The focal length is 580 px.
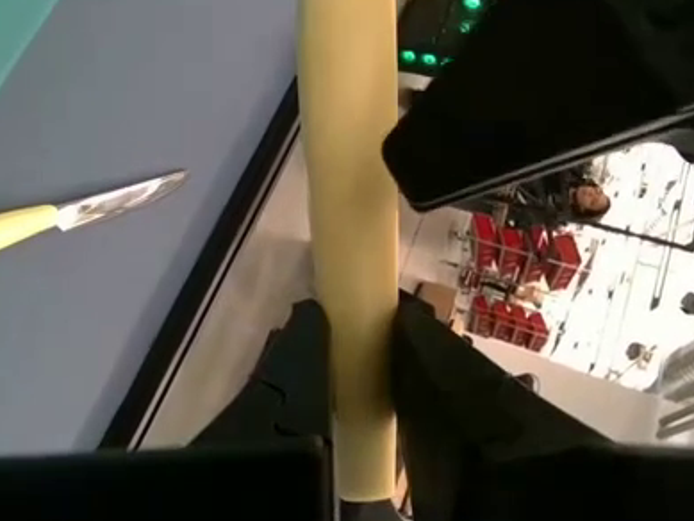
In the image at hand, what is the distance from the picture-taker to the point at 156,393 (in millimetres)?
357

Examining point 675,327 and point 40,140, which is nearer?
point 40,140

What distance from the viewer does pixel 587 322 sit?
3962 mm

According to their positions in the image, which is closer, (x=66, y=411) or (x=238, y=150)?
(x=66, y=411)

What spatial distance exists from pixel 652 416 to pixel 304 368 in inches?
171.26

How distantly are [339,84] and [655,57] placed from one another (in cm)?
5.2

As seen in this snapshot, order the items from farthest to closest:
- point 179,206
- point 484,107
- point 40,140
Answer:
point 179,206 → point 40,140 → point 484,107

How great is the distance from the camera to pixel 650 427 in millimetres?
3857

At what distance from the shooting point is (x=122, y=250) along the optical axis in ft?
0.99

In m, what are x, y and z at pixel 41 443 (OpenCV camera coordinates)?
(-0.156, 0.094, 0.286)

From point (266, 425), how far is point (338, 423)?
45mm

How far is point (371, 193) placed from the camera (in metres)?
0.11

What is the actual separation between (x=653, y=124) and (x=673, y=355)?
4237mm

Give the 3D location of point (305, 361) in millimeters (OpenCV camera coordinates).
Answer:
(-6, 14, 80)

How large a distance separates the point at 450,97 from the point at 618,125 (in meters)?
0.02

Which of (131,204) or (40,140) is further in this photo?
(131,204)

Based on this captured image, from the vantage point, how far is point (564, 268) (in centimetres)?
398.9

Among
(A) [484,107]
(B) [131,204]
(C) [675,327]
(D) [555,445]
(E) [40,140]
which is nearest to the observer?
(D) [555,445]

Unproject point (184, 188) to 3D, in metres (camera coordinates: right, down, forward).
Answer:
(-0.097, -0.043, 0.339)

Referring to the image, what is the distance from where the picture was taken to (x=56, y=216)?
0.798 ft

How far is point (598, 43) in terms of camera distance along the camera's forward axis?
0.08m

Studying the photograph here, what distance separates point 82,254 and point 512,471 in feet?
0.86

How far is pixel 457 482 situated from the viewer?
7.0 cm
